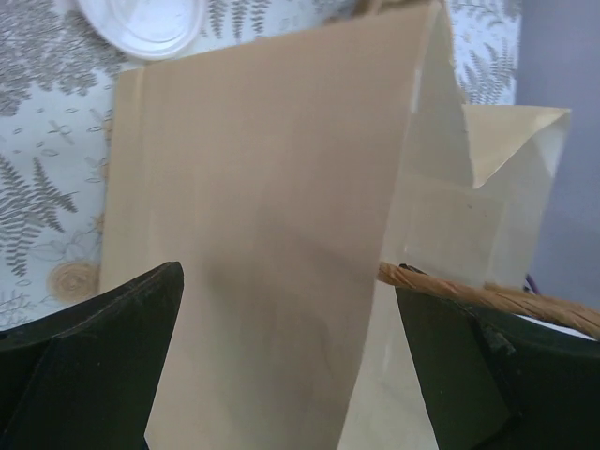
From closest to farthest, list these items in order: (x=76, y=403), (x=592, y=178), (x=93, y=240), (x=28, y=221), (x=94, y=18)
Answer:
(x=76, y=403) → (x=94, y=18) → (x=28, y=221) → (x=93, y=240) → (x=592, y=178)

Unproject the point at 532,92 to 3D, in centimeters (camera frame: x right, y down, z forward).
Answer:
(38.0, -21.6, 57.6)

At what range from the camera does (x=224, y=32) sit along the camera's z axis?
0.317m

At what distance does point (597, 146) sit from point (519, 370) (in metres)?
0.640

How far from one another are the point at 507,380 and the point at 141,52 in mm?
303

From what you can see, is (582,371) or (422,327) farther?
(422,327)

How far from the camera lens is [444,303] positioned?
0.104 meters

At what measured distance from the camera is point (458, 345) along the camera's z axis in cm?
9.5

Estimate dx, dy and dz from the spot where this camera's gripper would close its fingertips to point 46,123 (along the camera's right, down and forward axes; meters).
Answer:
(-0.181, -0.096, 0.120)

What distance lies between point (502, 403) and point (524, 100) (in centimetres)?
65.9

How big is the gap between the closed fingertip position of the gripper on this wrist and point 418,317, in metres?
0.052

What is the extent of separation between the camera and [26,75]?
256 mm

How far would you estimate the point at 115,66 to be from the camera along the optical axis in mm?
282

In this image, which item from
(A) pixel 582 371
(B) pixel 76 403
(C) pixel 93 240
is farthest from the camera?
(C) pixel 93 240

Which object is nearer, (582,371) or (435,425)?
(582,371)

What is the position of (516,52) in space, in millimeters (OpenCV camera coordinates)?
(329, -258, 535)

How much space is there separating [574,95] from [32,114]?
2.208ft

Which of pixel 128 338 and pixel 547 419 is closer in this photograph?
pixel 547 419

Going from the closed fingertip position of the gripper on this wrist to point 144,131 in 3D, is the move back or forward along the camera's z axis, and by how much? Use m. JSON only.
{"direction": "forward", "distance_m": 0.096}

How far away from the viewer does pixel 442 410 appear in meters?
0.105

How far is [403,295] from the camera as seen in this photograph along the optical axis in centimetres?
13.9

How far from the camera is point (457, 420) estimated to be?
0.312 feet

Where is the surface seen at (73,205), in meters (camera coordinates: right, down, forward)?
(-0.176, -0.018, 0.292)

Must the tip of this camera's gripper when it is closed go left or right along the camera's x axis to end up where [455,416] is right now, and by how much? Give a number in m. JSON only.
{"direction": "right", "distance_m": 0.045}

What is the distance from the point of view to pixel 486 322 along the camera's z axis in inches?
3.37

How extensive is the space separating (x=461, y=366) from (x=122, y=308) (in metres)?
0.090

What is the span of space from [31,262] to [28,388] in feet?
0.905
